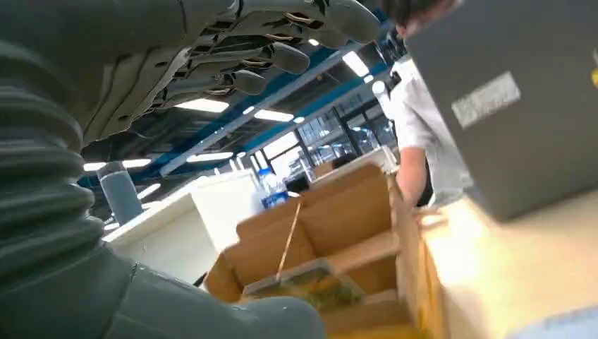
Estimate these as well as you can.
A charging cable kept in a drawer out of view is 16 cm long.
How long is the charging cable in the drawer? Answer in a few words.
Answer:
16 cm
The greenish card at (x=311, y=283) is less than 36 cm from camera, true? (yes/no)
Answer:
Yes
Find the real distance, not the image one, between the surface at (x=328, y=215) and the greenish card at (x=311, y=283).
Answer:
16 cm
Are the camera and the surface at (x=474, y=77) more than 50 cm apart? (yes/no)
Answer:
No
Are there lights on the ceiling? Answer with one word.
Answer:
Yes
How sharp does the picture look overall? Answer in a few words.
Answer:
somewhat soft and blurry
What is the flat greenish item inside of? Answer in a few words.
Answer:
an open cardboard box
